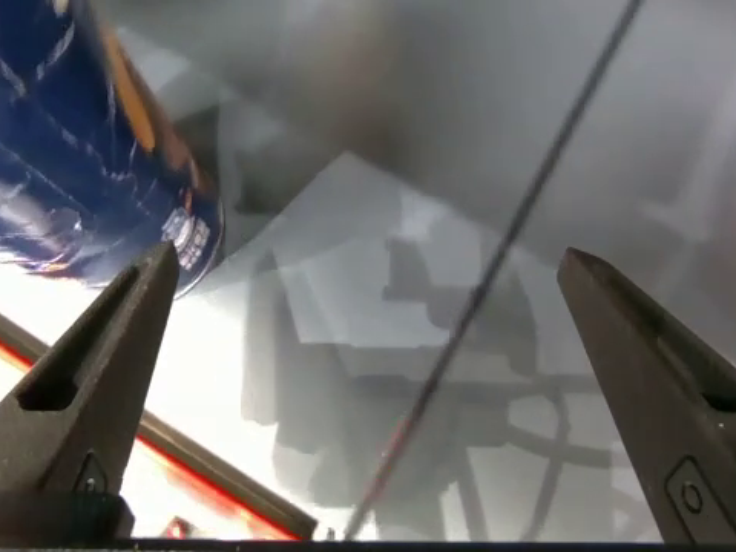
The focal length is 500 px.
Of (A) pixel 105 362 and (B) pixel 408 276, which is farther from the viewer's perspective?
(B) pixel 408 276

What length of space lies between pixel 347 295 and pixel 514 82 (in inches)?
5.23

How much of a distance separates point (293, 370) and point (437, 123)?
0.129m

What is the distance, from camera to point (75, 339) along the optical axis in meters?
0.084

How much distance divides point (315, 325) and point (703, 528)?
0.142m

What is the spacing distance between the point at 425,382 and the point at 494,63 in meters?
0.157

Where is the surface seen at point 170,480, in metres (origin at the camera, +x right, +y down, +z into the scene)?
(-0.072, 0.075, 0.178)

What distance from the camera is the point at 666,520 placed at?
0.292 ft

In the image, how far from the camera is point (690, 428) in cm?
8.2

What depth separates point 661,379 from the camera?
0.290 ft

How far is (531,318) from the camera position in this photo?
0.209 meters

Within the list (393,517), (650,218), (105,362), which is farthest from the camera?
(650,218)

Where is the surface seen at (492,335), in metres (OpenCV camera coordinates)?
(0.050, 0.024, 0.206)

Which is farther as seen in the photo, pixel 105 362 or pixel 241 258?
pixel 241 258

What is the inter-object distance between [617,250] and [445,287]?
7.7 cm

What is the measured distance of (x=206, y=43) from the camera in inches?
9.28

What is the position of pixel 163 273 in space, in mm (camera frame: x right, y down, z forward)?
(-46, 0, 109)

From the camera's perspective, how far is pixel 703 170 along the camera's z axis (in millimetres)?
236

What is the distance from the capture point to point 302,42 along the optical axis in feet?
0.791

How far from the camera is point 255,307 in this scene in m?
0.200

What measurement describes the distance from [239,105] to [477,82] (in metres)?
0.113

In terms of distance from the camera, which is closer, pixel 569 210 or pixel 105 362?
pixel 105 362

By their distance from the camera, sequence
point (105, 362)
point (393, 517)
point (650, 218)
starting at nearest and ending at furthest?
point (105, 362), point (393, 517), point (650, 218)
